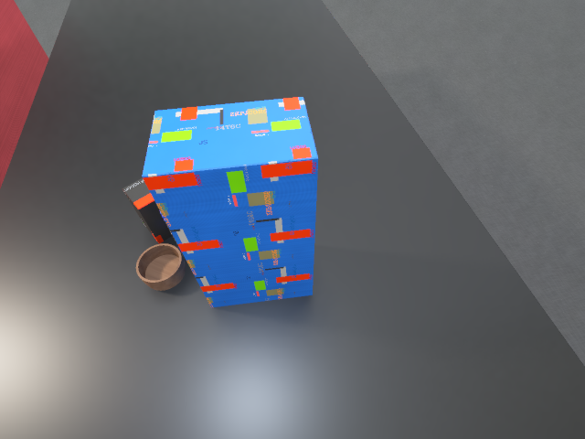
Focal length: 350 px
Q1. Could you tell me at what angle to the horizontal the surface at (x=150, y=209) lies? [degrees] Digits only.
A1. 90

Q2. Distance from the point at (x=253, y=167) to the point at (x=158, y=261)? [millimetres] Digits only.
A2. 260

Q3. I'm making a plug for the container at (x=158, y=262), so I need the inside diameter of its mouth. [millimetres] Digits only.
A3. 48

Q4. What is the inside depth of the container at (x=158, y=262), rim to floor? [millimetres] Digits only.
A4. 20

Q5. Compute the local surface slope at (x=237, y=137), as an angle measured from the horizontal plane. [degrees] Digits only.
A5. 0

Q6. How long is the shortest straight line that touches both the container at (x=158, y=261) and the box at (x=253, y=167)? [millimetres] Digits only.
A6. 32

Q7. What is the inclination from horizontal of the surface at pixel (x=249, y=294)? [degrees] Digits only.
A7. 90

